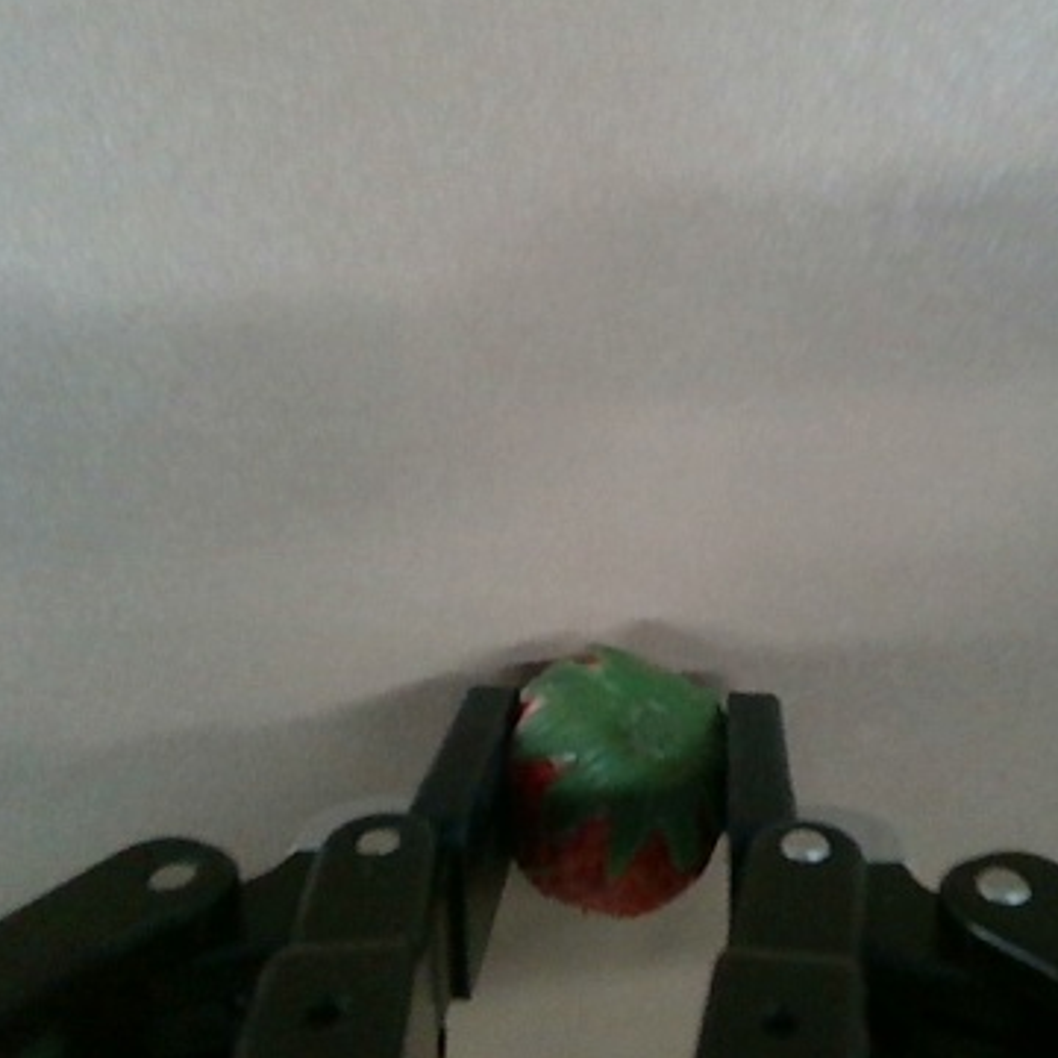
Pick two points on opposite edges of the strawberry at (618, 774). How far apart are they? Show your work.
True size ≈ 3.2 cm
Edge pixels: (596, 911), (638, 656)
Size in pixels = √((638 - 596)² + (911 - 656)²) = 258 px
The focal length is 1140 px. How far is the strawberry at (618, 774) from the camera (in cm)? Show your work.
Depth = focal length · true size / size in pixels = 1140 · 3.2 / 258 = 14.1 cm
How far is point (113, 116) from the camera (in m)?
0.148
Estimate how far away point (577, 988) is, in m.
0.169
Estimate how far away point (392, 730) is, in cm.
16.1
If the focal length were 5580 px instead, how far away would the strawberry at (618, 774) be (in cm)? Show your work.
Depth = focal length · true size / size in pixels = 5580 · 3.2 / 258 = 69.2 cm
